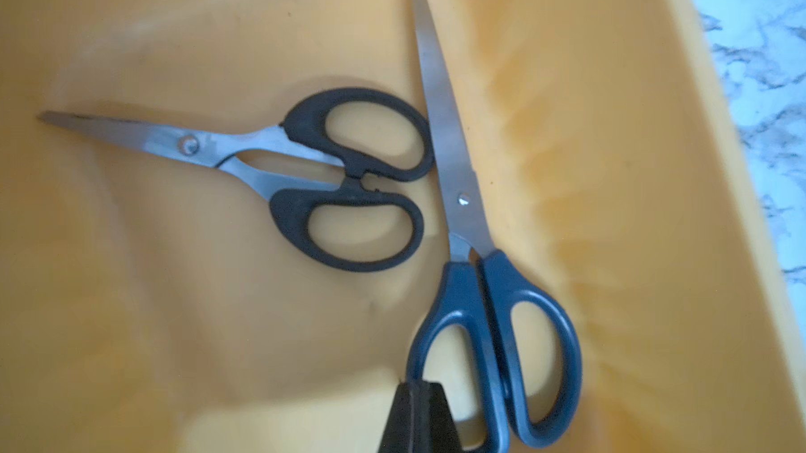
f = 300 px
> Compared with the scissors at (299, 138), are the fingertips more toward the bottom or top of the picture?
bottom
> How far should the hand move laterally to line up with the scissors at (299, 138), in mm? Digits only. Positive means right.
-40
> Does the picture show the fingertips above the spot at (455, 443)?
yes
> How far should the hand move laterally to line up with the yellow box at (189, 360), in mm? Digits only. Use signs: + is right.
-74
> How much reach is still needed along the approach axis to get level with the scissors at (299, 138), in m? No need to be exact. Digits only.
0.04
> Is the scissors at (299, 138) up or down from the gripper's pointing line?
up
